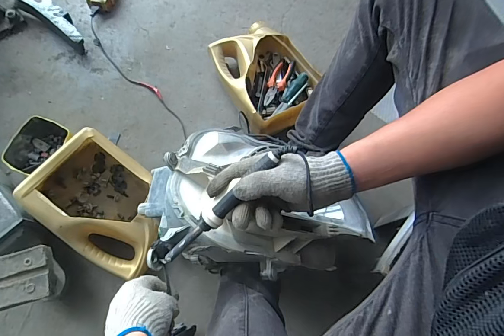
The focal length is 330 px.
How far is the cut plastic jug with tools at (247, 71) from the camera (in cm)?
83.5
